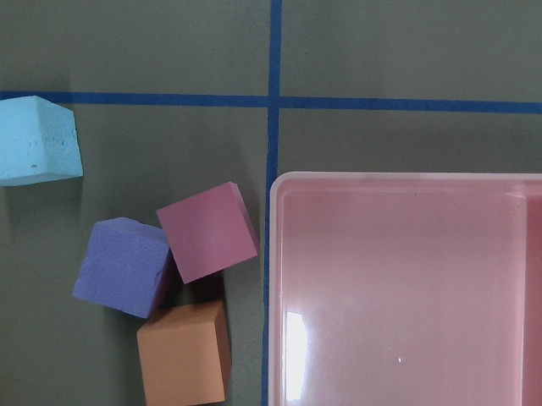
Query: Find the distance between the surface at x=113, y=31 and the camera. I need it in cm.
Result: 34.9
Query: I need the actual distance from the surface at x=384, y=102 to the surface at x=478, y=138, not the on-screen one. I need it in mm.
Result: 93
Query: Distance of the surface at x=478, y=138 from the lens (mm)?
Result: 356
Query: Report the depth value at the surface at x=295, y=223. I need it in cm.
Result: 35.3
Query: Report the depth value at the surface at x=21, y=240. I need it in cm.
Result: 35.3
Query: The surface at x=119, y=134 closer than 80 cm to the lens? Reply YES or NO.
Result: YES.
